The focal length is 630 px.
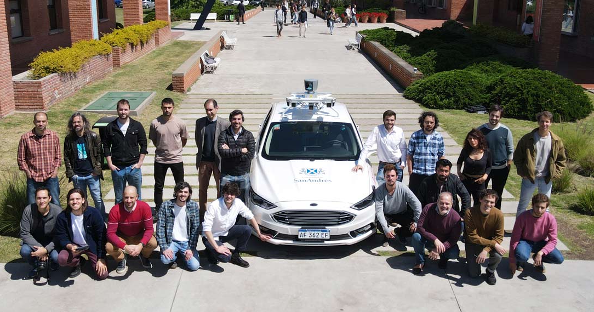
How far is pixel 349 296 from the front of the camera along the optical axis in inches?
277

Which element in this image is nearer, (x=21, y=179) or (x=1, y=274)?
(x=1, y=274)

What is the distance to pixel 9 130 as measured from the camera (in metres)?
13.7

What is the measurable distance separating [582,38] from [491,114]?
22.4 m

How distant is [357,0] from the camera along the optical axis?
195 ft

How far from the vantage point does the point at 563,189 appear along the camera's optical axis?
1059 cm

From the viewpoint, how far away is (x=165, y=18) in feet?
110

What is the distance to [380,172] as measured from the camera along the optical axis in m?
9.28

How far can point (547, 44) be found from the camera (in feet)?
72.7

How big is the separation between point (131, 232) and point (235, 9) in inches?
1727

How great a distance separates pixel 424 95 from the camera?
17492 millimetres

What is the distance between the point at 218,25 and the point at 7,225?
113 feet

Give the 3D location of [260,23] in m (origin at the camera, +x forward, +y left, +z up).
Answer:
(44.32, 2.59, 9.24)

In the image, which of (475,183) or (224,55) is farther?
(224,55)

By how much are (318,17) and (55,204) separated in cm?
4869

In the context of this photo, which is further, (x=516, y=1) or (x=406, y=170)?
(x=516, y=1)

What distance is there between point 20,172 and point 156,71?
36.8ft

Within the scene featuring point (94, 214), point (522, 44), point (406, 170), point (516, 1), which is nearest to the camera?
point (94, 214)

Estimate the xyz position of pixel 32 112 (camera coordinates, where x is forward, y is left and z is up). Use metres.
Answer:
(15.30, 6.38, 1.06)

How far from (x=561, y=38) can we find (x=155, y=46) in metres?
18.9

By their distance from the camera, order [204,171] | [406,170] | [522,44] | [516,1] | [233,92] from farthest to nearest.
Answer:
[516,1], [522,44], [233,92], [406,170], [204,171]

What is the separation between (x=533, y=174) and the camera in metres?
8.34

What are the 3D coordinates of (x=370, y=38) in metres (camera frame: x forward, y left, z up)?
(28.26, -3.29, 5.24)
